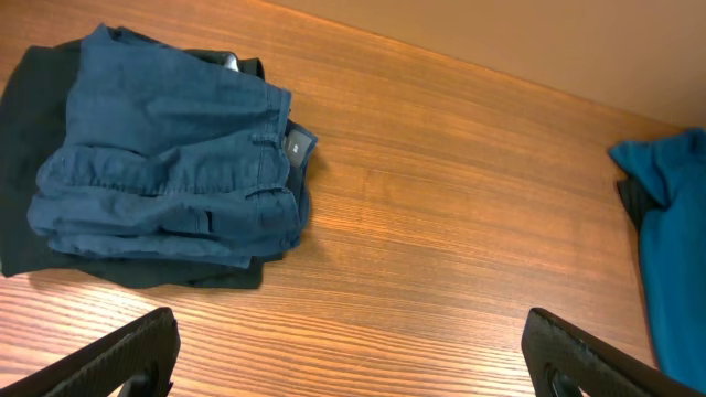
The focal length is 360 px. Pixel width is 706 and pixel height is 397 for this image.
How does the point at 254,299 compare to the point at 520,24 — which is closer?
the point at 254,299

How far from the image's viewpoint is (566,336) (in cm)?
7.7

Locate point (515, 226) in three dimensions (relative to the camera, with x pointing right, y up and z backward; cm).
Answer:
(25.6, -4.3, -56.6)

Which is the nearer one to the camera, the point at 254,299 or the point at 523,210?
the point at 254,299

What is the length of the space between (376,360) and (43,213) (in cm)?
37.5

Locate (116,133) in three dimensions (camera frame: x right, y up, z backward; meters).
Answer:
(-0.230, 0.063, -0.343)

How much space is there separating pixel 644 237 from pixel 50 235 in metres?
0.826

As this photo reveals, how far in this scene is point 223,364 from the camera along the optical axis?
39.5 centimetres

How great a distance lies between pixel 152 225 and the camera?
337 millimetres

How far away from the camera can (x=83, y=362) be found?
65mm

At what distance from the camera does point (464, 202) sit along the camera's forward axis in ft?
1.831

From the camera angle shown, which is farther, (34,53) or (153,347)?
(34,53)

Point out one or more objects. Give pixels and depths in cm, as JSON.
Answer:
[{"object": "blue cloth", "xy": [673, 222], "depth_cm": 59.7}, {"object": "shorts", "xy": [167, 165], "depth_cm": 36.6}]

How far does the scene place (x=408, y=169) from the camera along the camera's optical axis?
1.817ft

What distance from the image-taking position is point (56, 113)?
0.376 m

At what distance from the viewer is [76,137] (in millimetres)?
334

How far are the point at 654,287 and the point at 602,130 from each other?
31.1 centimetres

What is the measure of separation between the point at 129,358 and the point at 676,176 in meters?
0.858
